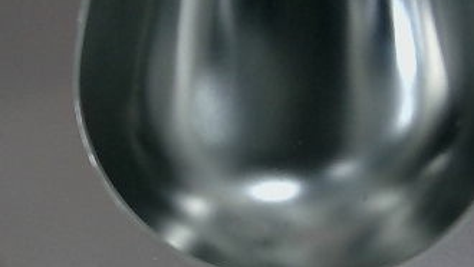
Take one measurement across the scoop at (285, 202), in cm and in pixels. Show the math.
Real span ≈ 7.0 cm
Opposite edges: (122, 202), (470, 202)
Apparent span = 470 − 122 = 348 px
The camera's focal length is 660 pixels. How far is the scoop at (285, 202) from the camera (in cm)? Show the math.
Distance from the camera = focal length × real span ÷ apparent span = 660 × 7.0 ÷ 348 = 13.3 cm
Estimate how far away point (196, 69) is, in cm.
12.8
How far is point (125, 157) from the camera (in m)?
0.131
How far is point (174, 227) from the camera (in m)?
0.129
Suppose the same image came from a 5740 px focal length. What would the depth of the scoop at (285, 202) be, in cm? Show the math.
Distance from the camera = focal length × real span ÷ apparent span = 5740 × 7.0 ÷ 348 = 115.5 cm
